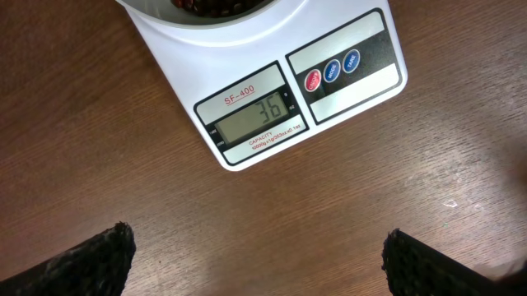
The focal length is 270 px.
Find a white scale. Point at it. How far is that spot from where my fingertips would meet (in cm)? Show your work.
Where the fingertips would meet: at (261, 242), depth ≈ 9.5 cm
White scale: at (275, 72), depth ≈ 18.5 cm
Forward = object depth − fingertip depth = 18.5 − 9.5 = 9.0 cm
Right of the fingertips ≈ 0.9 cm
Down from the fingertips ≈ -8.6 cm
Straight-line distance = √(forward² + right² + down²) = √(9.0² + 0.9² + (-8.6)²) = 12.5 cm
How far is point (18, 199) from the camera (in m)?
0.238
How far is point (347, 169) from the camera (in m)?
0.226
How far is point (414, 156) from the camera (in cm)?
22.2
